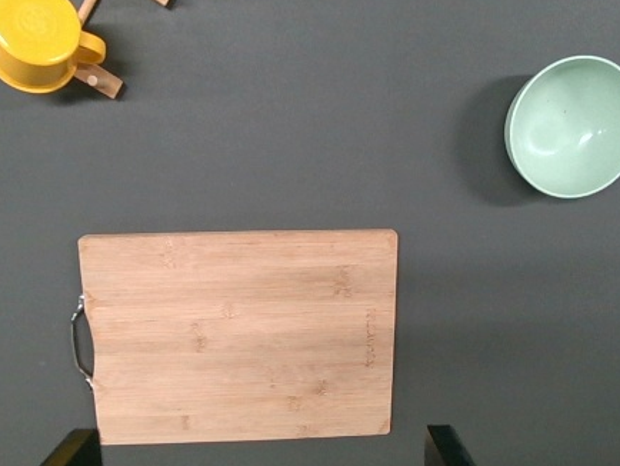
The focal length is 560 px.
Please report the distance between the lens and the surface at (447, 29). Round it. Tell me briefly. Around 22 inches.
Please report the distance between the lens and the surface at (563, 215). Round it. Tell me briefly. Around 24 inches.
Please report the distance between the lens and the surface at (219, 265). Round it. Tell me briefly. Around 23 inches.
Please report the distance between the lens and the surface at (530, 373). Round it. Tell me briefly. Around 25 inches.
